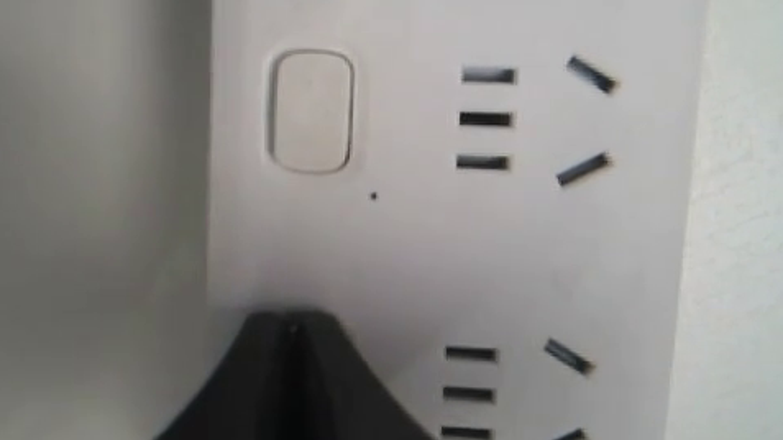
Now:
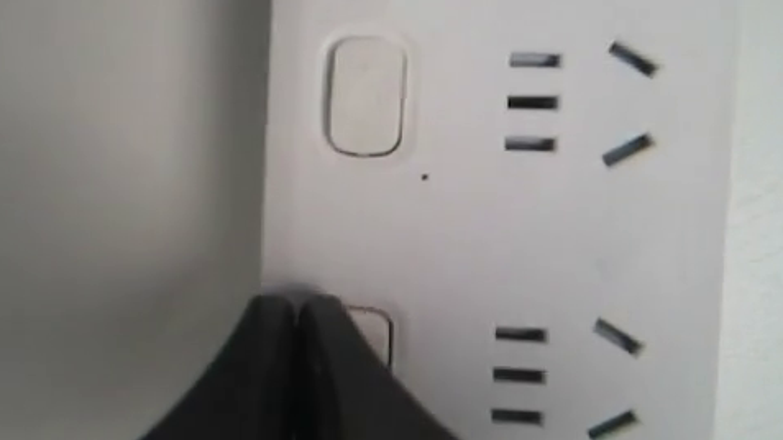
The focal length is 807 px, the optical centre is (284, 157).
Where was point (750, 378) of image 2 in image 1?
[768, 317]
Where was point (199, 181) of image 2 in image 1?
[112, 104]
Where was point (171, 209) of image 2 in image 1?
[80, 139]
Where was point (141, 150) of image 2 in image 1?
[37, 67]
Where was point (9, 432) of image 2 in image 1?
out of view
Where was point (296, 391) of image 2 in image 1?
on the gripper
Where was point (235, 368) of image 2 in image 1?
on the gripper
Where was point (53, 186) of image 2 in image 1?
out of view
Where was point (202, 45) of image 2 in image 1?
out of view
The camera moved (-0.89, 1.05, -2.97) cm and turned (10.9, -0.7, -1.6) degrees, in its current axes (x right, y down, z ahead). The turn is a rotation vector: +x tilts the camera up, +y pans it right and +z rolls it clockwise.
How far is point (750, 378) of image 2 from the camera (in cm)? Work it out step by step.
Same point in image 1: (768, 317)
Lens distortion: small
Without the rotation = (768, 317) rotated by (-10.9, 0.7, 1.6) degrees = (804, 502)
Parallax in y = 502 - 378 = 124 px
Pixels from centre = 502 - 157 = 345 px
Depth = (focal length × move down - pixels from centre × move ahead) / parallax = (807 × 1.05 - 345 × (-2.97)) / 124 = (847.35 - (-1024.65)) / 124 = 1872 / 124 = 15.1 cm
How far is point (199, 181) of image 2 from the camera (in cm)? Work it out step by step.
Same point in image 1: (112, 104)
Lens distortion: small
Without the rotation = (112, 104) rotated by (-10.9, 0.7, 1.6) degrees = (121, 253)
Parallax in x = 121 - 199 = -78 px
Pixels from centre = 121 - 284 = -163 px
Depth = (focal length × move right - pixels from centre × move ahead) / parallax = (807 × (-0.89) - (-163) × (-2.97)) / (-78) = (-718.23 - 484.11) / (-78) = -1202.34 / (-78) = 15.4 cm
